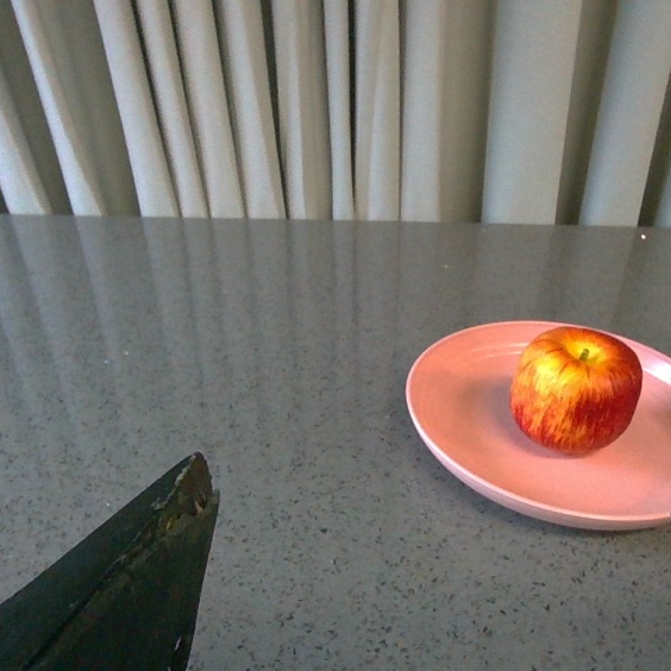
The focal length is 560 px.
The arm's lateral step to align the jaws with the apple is 9.2 cm to the right.
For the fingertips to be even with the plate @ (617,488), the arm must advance 14.6 cm.
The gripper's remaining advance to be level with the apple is 16.5 cm.
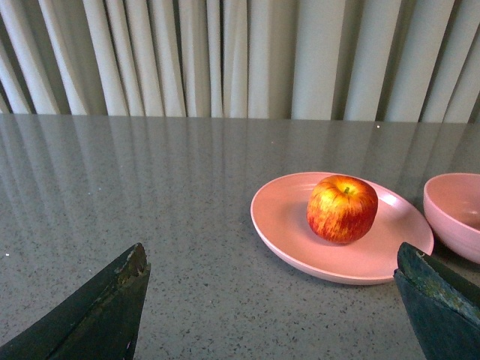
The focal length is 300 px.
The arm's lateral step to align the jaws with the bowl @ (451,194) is 25.0 cm to the right.
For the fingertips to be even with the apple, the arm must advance 16.4 cm.
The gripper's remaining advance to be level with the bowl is 23.1 cm.
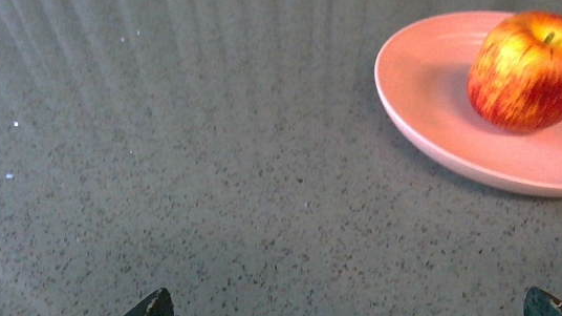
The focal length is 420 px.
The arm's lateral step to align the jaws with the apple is 12.4 cm to the right.
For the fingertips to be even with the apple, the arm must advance 16.6 cm.
